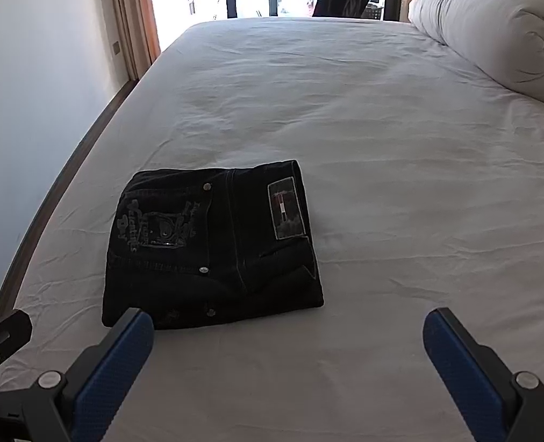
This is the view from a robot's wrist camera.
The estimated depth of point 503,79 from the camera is 80.8 centimeters.
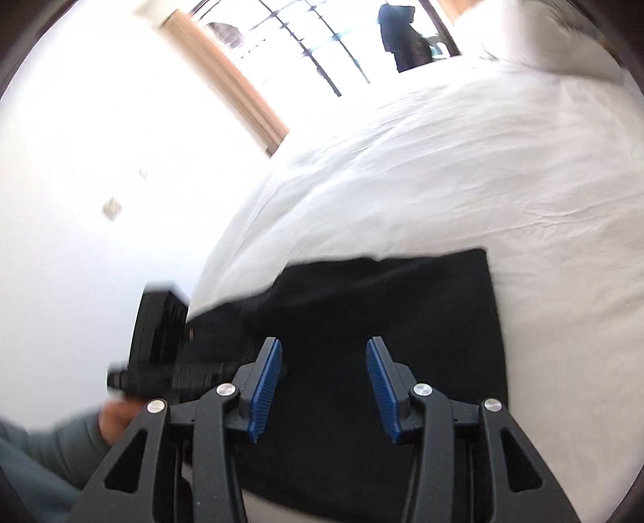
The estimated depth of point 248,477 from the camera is 18.5 centimeters.
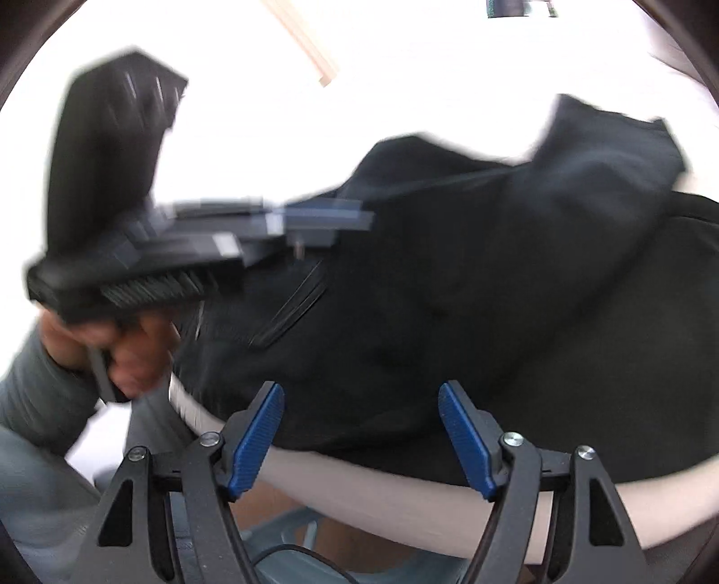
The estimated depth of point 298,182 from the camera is 33.9 centimeters.
